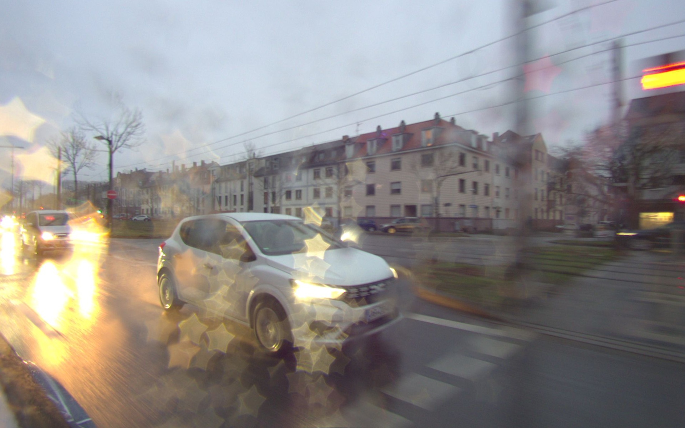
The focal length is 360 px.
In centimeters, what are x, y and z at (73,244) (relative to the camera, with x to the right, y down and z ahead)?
(-1042, 120, 1406)

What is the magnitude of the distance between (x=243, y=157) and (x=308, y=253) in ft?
96.5

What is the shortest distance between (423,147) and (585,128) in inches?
803

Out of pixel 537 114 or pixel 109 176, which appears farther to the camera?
pixel 109 176

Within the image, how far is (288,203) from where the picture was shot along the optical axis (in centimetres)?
6235

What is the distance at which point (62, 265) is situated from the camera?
1375 centimetres

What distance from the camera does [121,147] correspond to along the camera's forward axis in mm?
24767

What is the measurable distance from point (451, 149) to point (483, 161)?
8139mm

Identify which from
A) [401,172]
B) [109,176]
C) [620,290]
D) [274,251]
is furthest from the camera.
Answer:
[401,172]

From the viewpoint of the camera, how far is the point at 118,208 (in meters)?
23.5

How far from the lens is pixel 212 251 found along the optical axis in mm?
4699

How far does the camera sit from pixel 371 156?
50.4m

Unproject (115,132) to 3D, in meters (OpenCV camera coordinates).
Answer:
(-15.68, -5.49, 25.15)

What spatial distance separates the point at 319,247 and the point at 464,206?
40205mm

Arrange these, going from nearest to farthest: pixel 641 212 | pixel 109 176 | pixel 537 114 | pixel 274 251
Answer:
pixel 274 251 < pixel 537 114 < pixel 109 176 < pixel 641 212

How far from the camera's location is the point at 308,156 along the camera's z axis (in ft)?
200

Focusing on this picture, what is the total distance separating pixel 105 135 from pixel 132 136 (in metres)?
2.20

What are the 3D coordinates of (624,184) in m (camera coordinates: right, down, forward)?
(11.33, -1.08, 14.03)

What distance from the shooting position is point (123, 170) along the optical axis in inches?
927

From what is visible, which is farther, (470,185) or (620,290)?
(470,185)

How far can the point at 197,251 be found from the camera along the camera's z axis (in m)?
4.93

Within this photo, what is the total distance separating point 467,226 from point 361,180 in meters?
15.7

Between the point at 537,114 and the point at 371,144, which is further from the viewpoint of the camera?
the point at 371,144
